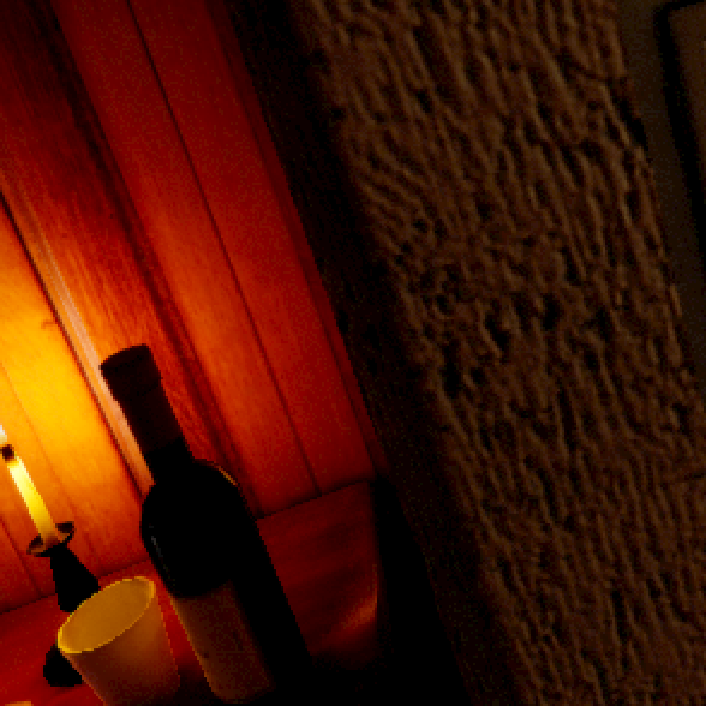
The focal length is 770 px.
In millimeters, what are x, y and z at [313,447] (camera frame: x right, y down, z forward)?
(-54, 148, 1401)

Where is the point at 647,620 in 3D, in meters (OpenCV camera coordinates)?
(0.26, 0.23, 0.71)

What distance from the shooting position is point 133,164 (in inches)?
47.1

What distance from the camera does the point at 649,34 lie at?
66 centimetres

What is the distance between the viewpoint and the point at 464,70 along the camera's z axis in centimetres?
51

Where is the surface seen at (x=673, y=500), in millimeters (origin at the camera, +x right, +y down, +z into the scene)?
(276, 126, 657)

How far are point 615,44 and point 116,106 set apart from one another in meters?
0.86

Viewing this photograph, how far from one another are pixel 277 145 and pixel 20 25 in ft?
2.14

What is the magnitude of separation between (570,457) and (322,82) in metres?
0.36

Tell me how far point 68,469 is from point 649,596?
0.99 m

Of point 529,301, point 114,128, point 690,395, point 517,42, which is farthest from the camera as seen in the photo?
point 114,128

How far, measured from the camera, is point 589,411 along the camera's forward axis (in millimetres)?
619

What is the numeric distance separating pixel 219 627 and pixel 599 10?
769 mm

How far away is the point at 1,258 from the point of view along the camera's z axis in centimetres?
125

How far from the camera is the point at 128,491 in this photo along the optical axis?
4.64 feet

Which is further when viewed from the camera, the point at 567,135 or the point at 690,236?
the point at 690,236

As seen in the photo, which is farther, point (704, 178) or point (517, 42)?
point (704, 178)

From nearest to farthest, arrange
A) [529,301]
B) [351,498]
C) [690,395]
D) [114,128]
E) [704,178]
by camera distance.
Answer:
[529,301]
[690,395]
[704,178]
[114,128]
[351,498]

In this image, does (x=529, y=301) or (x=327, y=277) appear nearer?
(x=529, y=301)

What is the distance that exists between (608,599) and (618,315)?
0.86 feet

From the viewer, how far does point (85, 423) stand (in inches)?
53.7

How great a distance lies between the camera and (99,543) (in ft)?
4.76

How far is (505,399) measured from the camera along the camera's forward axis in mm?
611
